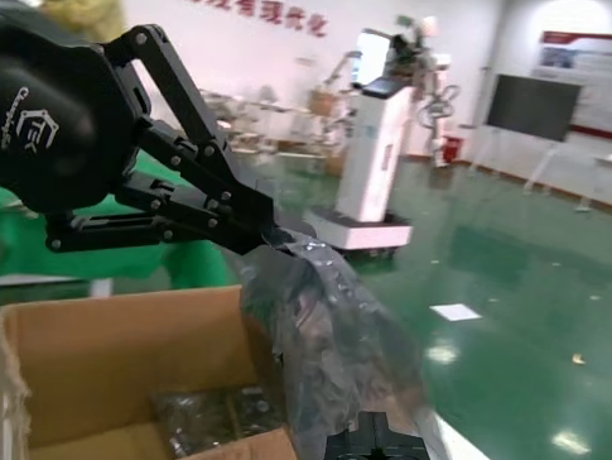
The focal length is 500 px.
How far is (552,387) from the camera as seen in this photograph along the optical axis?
85.02 inches

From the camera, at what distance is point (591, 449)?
1.785m

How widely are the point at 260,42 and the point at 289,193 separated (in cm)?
227.1

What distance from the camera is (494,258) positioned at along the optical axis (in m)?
3.822

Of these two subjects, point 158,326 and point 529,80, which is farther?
point 529,80

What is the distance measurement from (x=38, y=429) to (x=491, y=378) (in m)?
2.033

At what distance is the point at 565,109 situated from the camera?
6.128 meters

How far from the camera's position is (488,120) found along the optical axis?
6.879 metres

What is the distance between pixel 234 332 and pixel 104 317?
15.0 centimetres

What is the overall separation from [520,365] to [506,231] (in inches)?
102.22

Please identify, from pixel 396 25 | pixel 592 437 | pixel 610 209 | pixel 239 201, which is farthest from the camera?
pixel 396 25

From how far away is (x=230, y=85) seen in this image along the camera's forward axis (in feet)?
19.386

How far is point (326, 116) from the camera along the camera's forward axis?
224.30 inches

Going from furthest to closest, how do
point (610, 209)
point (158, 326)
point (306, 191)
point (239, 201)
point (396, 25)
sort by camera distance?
point (396, 25)
point (610, 209)
point (306, 191)
point (158, 326)
point (239, 201)

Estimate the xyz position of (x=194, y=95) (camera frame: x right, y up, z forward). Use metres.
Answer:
(-0.049, 0.060, 0.225)

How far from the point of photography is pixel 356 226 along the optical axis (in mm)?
3153

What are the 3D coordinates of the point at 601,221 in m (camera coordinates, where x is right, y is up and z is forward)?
(3.608, 0.104, 5.764)

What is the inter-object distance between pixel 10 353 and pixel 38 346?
7.7 centimetres

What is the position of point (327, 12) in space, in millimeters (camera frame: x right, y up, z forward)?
(272, 2695, 6175)

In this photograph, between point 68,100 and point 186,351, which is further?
point 186,351

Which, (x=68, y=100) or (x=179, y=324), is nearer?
(x=68, y=100)

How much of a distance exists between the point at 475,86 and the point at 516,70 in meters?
0.638

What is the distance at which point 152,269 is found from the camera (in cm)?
140.1
